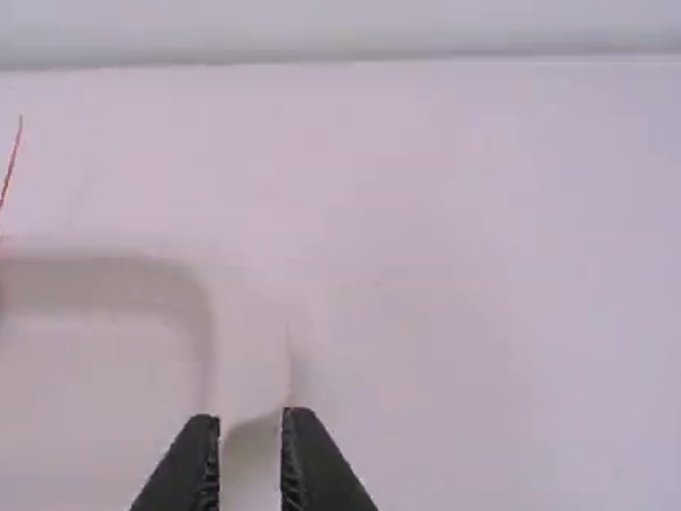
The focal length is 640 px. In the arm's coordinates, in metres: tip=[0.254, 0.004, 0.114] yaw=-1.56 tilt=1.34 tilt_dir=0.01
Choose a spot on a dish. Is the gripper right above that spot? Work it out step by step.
Dish: at (52, 386)
Where the gripper would land: below the image
Gap right in the image ≈ -0.095 m
Gap up in the image ≈ 0.123 m
Image right, in the arm's axes = (cos(yaw), sin(yaw)) = (cos(-1.56), sin(-1.56)) = (0.011, -1.000)
Image up, in the arm's axes = (-sin(yaw), cos(yaw)) = (1.000, 0.011)
Move = gap right × image right + gap up × image up = -0.095 × (0.011, -1.000) + 0.123 × (1.000, 0.011) = (0.122, 0.096) m
Goal = tip + move = (0.254, 0.004) + (0.122, 0.096) = (0.376, 0.100) m
Length of the move = √(0.122² + 0.096²) = 0.155 m
Lined up (within 0.02 m)? 0.155 ≥ 0.02, so no
